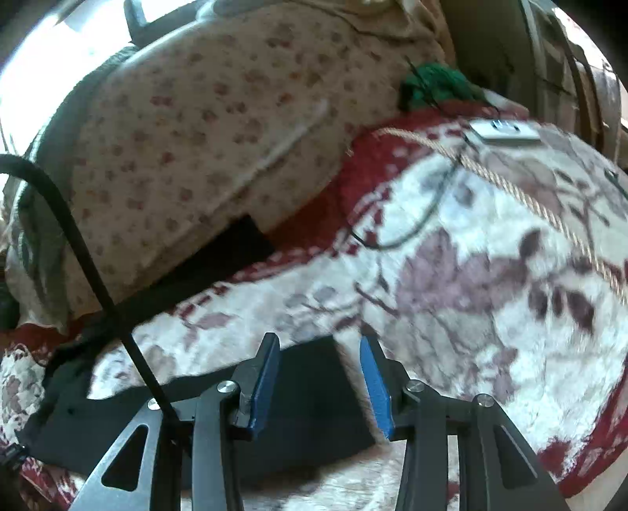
What is the depth value of the flower-print cushion @ column 204, row 129? (Unit: cm) Digits only. Answer: 36.7
What is the depth value of pixel column 300, row 89? (Unit: cm) Digits only. Answer: 35.9
What is the depth value of pixel column 376, row 325? (Unit: cm) Digits only. Answer: 22.4
What is the depth value of pixel column 332, row 332? (Unit: cm) Digits only. Answer: 22.6
What is the depth value of pixel column 245, row 315? (Unit: cm) Digits only. Answer: 26.5
